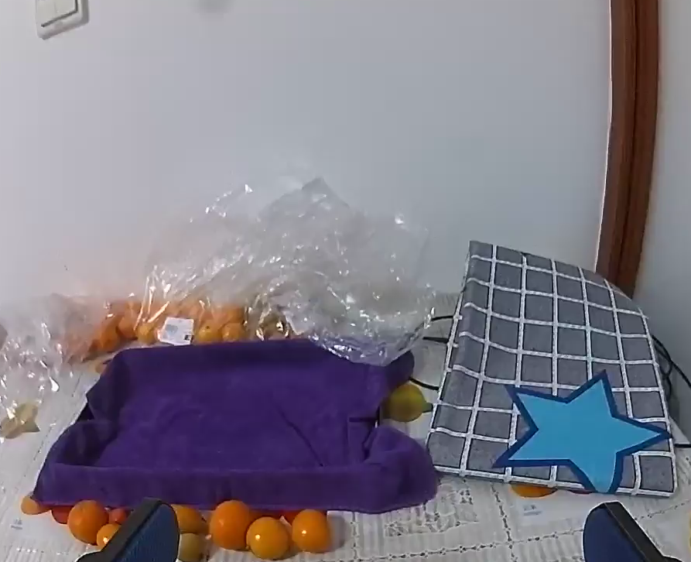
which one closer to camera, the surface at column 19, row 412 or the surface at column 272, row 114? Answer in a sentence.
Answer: Comparing the surface at column 19, row 412 with the surface at column 272, row 114, the nearer to the camera is the surface at column 19, row 412.
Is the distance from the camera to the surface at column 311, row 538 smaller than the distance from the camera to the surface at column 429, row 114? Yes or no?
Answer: Yes
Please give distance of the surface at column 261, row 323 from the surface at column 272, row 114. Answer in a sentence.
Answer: A straight line from the surface at column 261, row 323 to the surface at column 272, row 114 would be 28.5 cm long.
